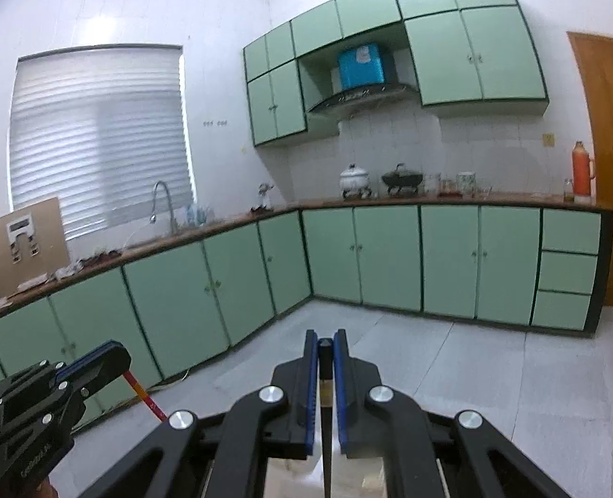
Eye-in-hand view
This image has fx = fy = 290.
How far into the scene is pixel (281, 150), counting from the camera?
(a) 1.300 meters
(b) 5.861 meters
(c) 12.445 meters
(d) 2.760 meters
d

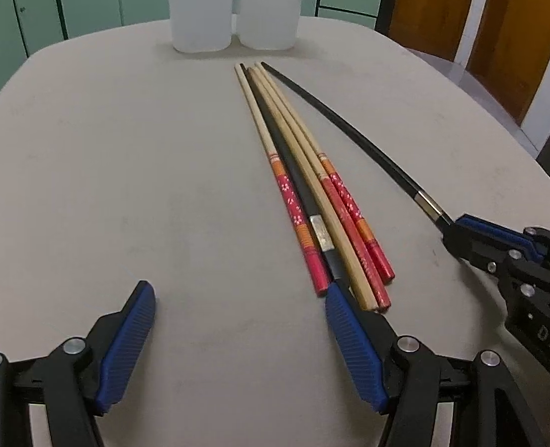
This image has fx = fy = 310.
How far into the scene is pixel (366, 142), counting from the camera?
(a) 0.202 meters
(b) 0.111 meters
a

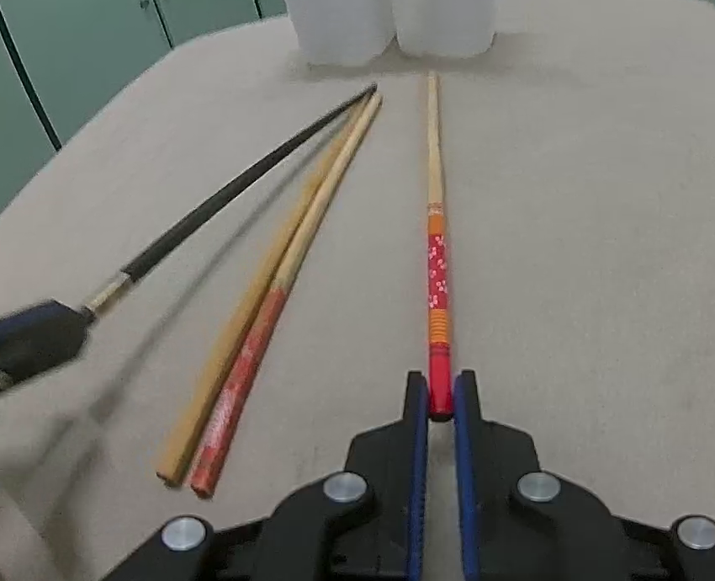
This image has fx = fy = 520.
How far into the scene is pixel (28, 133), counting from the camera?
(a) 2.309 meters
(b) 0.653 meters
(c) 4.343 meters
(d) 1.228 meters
d

